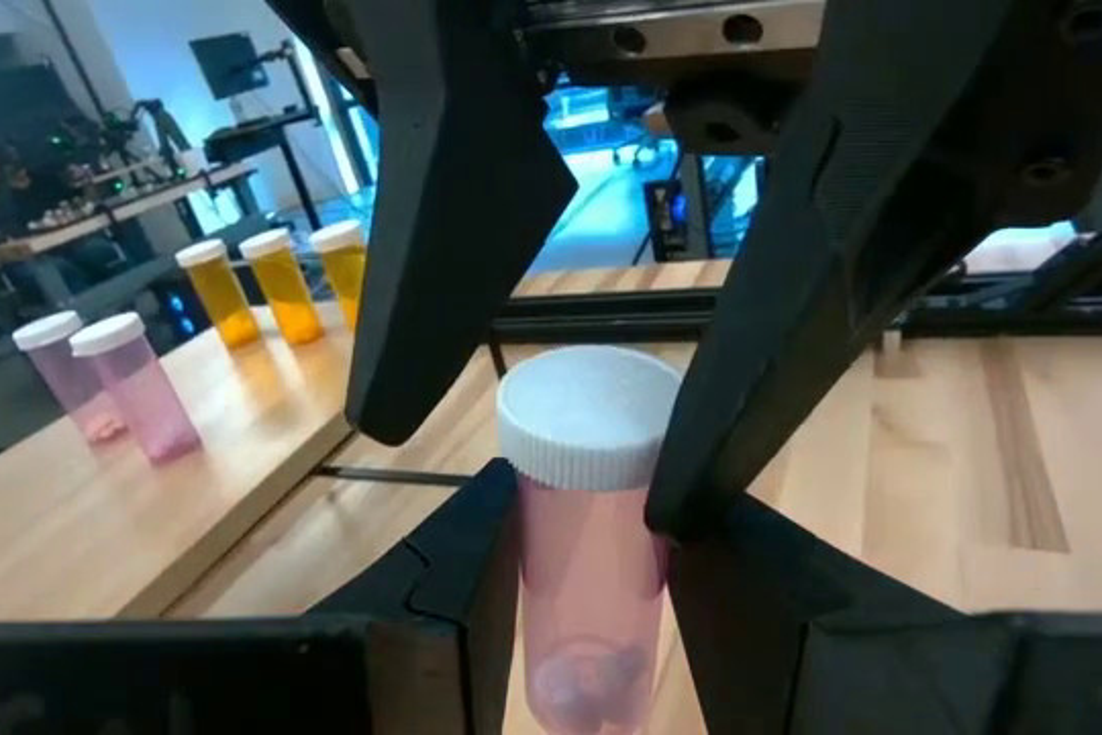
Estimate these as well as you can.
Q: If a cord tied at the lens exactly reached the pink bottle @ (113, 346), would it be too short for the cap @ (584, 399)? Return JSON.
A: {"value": "no"}
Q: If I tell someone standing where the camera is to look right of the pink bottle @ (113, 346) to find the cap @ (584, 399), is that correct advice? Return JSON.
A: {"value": "yes"}
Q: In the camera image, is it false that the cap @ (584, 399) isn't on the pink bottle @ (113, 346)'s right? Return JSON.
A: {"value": "yes"}
